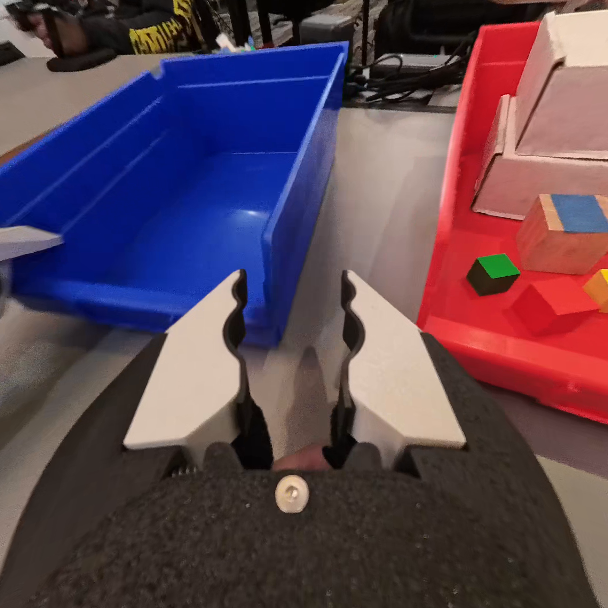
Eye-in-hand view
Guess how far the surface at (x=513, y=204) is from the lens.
235 millimeters

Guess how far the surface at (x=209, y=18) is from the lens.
1069 millimeters

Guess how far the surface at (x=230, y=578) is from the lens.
41 millimeters

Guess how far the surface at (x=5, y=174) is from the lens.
187 millimeters

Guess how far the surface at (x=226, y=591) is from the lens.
40 millimeters

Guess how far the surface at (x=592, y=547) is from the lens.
128 millimeters

